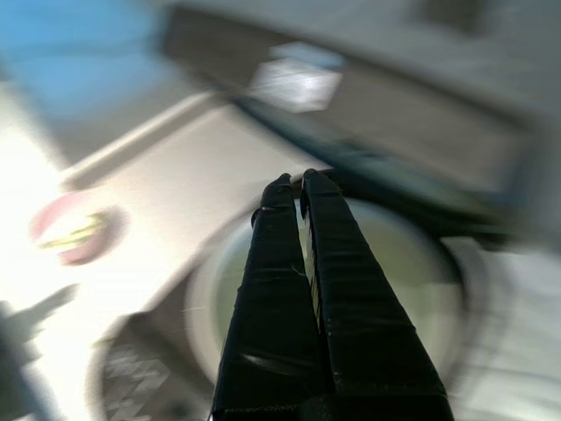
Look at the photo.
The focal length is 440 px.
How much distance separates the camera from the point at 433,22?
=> approximately 504 mm
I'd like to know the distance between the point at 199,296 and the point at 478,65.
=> approximately 402 mm
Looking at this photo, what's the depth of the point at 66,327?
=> approximately 587 mm
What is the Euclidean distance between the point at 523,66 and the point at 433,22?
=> approximately 112 mm
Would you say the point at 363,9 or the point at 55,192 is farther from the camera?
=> the point at 55,192
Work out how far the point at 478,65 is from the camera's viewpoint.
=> approximately 497 mm
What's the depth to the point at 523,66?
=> approximately 462 mm
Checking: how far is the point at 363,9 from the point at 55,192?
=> approximately 557 mm
